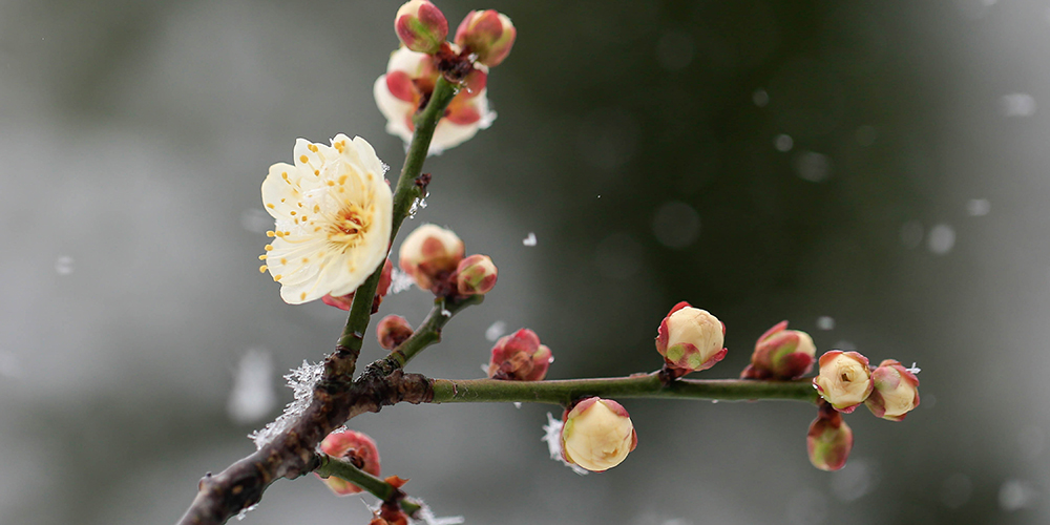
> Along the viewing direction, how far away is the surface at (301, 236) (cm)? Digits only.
11.8
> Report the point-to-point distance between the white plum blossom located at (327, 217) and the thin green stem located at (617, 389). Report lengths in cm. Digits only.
4.8
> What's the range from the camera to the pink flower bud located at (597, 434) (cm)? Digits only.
11.0
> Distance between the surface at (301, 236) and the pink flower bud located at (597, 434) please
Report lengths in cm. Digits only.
4.9
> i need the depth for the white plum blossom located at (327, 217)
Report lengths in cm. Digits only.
11.6
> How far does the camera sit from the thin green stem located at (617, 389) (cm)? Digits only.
12.1
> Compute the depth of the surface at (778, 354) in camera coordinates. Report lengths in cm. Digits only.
12.8
